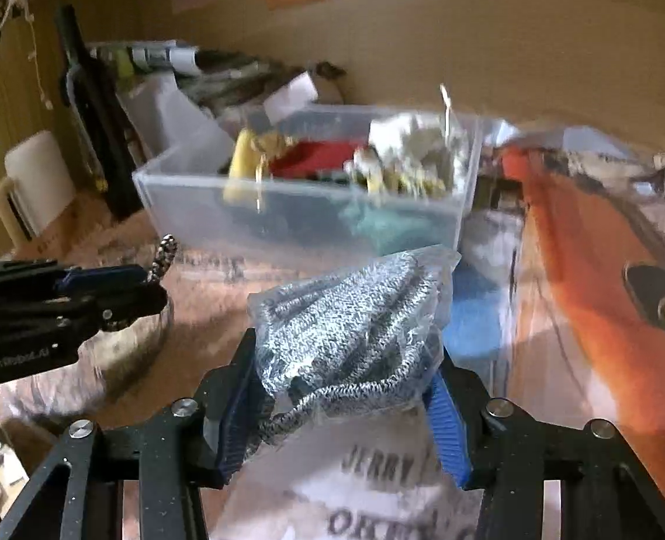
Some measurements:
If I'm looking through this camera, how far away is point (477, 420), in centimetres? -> About 7.4 centimetres from the camera.
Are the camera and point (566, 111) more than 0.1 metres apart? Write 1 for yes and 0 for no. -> 1
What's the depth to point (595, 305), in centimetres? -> Estimated at 17.5 centimetres.
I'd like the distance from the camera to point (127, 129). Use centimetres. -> Around 32.7 centimetres.
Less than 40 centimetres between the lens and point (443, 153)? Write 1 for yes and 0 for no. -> 1
